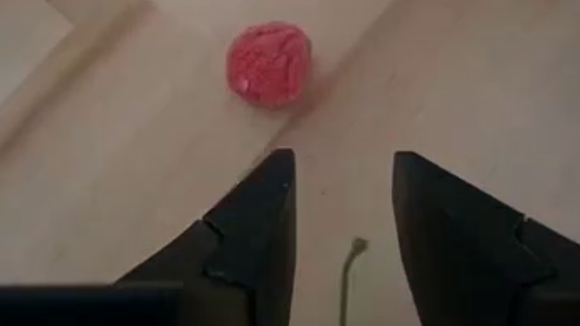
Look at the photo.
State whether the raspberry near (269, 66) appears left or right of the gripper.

The answer is left.

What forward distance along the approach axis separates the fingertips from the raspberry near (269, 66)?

Close to 6.5 cm.

